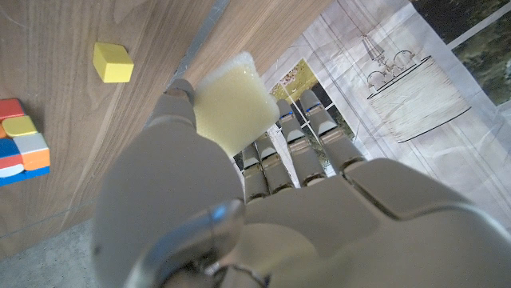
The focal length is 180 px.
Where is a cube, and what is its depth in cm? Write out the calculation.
Position in the image: (112, 62)
Opposite edges: (93, 62), (132, 62)
Span in the image = 132 − 93 = 39 px
Physical span ≈ 3.9 cm
Depth = focal length × physical span ÷ span in the image = 180 × 3.9 ÷ 39 = 18.0 cm
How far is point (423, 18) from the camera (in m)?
0.315
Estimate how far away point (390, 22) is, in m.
0.337
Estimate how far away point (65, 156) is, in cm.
28.7
